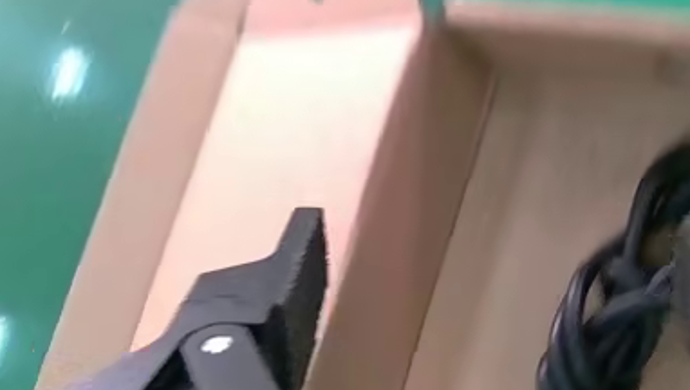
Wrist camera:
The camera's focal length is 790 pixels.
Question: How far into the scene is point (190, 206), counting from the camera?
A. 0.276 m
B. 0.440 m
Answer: B

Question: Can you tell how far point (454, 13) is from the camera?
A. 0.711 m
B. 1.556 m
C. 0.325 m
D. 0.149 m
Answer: C

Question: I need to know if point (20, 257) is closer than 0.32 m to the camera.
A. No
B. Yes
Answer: A

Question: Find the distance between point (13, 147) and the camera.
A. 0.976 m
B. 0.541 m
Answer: B

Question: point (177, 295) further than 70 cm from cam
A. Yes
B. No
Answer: B

